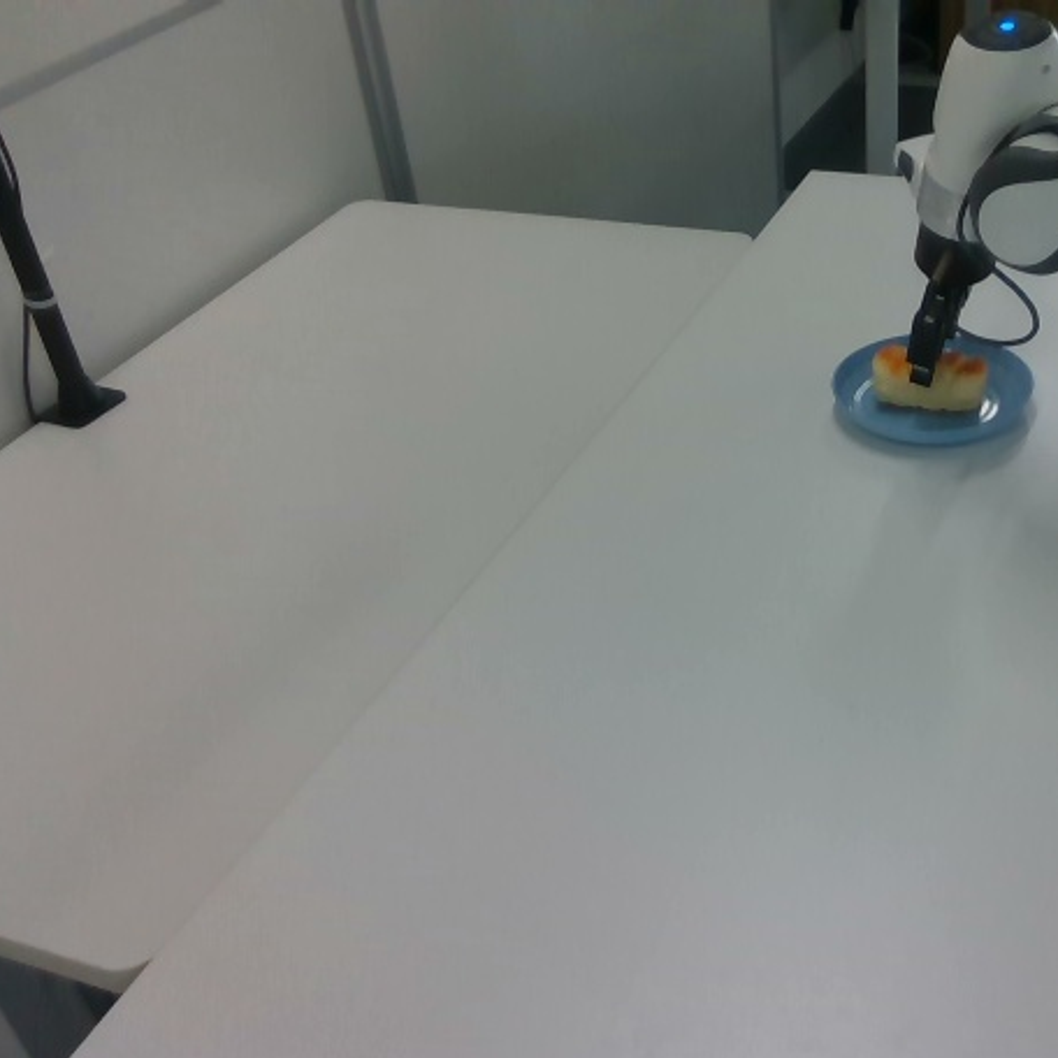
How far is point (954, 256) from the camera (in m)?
1.243
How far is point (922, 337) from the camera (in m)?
1.286
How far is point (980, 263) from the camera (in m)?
1.252
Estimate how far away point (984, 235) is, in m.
1.094
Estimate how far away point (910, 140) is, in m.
1.264
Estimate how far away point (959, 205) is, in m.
1.194
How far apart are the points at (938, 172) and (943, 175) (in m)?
0.005
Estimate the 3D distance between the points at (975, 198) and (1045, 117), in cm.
8.8
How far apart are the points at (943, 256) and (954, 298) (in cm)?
6.0
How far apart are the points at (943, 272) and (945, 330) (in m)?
0.068
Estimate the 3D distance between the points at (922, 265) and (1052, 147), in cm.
22.9
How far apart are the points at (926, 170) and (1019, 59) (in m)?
0.138
